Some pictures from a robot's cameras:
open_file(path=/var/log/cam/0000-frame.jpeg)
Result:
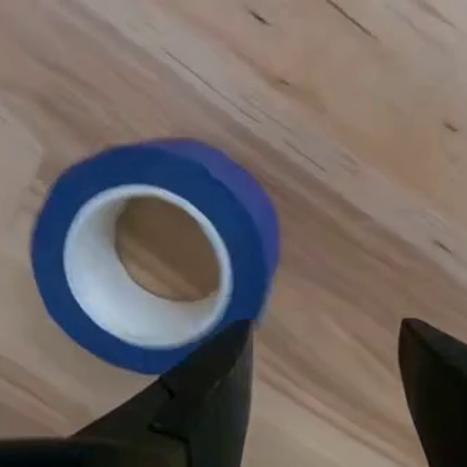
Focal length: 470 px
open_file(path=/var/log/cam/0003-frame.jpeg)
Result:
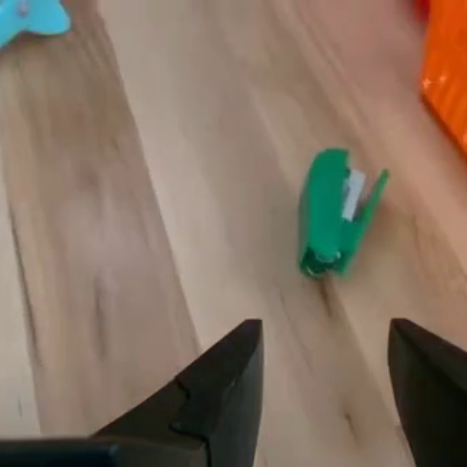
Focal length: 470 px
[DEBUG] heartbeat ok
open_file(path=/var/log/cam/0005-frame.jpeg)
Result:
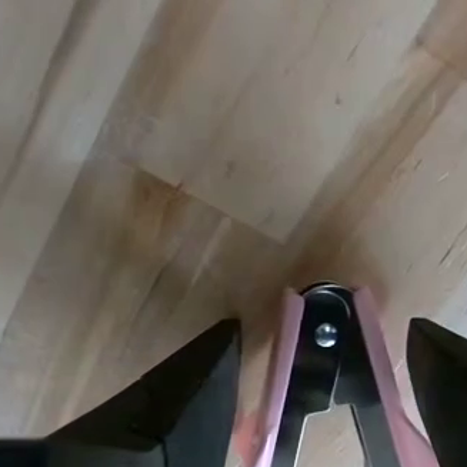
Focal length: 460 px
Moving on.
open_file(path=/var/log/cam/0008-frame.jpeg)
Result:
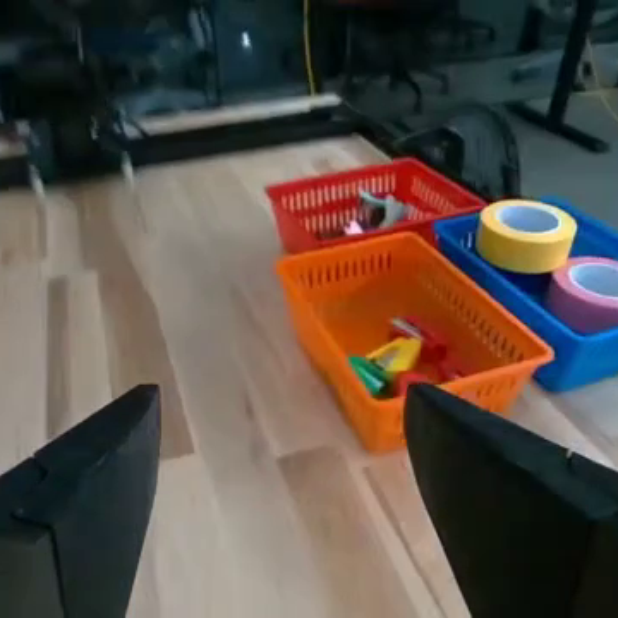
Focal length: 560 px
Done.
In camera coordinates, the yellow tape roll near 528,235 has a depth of 367 millimetres.
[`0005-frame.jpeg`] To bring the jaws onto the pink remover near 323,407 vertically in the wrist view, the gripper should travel 12 millimetres down.
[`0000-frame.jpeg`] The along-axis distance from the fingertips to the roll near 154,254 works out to 35 millimetres.
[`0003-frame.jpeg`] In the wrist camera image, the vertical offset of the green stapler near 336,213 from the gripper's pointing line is 20 millimetres up.
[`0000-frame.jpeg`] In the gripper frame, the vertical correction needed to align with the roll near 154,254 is 8 millimetres up.
